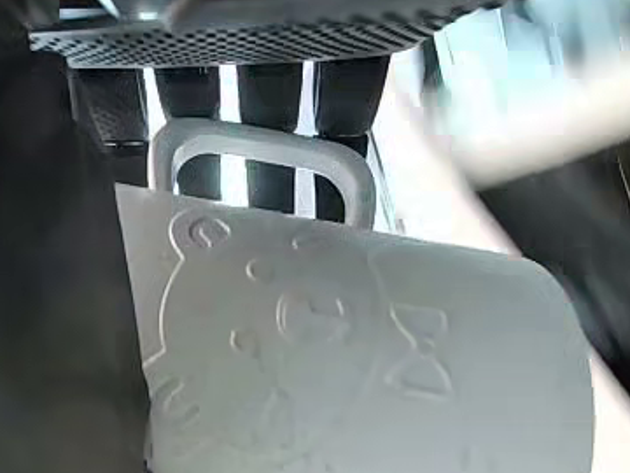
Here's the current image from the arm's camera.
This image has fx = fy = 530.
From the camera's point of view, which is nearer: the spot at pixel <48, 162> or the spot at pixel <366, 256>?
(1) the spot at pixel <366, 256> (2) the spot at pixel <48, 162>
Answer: (2)
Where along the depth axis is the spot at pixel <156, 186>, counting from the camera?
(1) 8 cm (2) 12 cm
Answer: (2)
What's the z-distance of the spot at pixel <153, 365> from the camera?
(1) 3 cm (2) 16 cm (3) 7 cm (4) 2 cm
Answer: (3)
